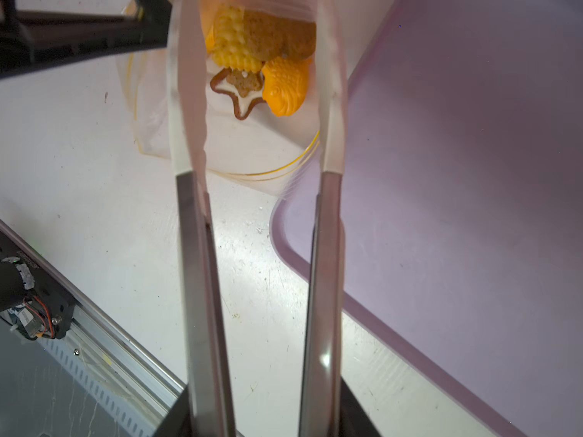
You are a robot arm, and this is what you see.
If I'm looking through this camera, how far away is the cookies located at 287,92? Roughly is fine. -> 7 in.
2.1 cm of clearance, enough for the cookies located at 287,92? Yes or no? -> No.
